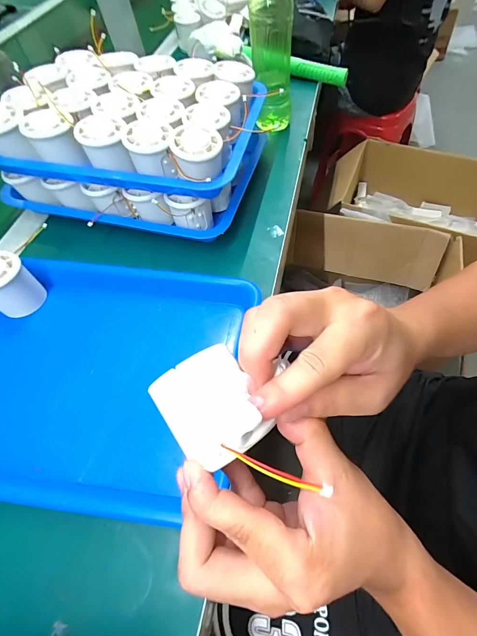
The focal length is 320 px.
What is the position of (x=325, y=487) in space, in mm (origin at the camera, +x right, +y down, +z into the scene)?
(40, 78, 137)

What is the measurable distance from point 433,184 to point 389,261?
0.569m

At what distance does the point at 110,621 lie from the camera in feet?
0.826

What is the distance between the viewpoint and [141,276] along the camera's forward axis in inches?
15.84

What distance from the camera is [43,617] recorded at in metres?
0.260

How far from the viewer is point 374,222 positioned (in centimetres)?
86.0

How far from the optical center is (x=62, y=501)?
0.914ft

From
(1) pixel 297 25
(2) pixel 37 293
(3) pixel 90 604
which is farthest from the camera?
(1) pixel 297 25

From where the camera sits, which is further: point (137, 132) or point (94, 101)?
point (94, 101)

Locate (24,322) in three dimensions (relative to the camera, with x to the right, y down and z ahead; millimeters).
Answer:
(-245, 8, 416)

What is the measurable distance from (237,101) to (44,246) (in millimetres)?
320

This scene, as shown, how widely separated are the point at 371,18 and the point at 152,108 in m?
0.842

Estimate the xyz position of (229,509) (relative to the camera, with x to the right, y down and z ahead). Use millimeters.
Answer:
(-3, 92, 150)

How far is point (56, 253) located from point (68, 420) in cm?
23.6

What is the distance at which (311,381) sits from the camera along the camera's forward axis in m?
0.152

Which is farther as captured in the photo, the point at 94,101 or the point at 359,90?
the point at 359,90

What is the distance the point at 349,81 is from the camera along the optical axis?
101.9 centimetres

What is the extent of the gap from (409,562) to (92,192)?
1.634 ft

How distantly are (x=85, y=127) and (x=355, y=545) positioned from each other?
1.555 ft

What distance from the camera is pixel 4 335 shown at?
41.0 cm

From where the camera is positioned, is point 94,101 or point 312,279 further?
point 312,279

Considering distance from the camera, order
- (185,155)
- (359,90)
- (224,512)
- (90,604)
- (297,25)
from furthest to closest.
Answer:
(359,90), (297,25), (185,155), (90,604), (224,512)

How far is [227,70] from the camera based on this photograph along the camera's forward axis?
1.490ft
